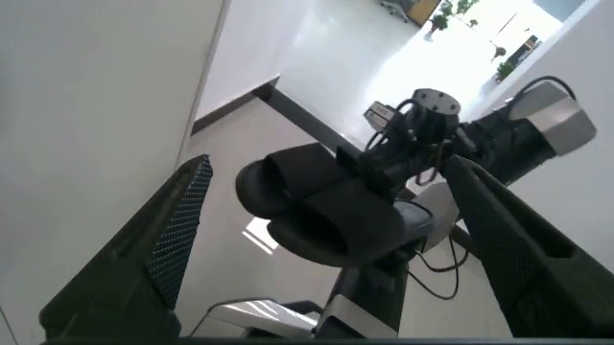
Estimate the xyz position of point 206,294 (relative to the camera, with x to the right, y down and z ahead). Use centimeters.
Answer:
(-25.1, 30.0, 79.2)

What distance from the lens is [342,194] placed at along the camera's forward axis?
1.186 ft

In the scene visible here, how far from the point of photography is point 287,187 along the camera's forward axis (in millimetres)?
356

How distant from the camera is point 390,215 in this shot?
1.184ft

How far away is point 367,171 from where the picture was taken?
389mm

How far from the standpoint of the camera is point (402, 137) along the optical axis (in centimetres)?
39.4

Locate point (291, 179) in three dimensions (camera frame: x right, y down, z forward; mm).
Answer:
(-17, 4, 360)

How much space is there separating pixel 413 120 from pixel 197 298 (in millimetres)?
671

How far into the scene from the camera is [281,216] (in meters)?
0.34

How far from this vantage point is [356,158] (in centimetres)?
39.2

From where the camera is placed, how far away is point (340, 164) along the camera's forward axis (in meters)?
0.40

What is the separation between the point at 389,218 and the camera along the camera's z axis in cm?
35.7

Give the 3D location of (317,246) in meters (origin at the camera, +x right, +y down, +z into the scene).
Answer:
(0.012, 0.073, 0.328)
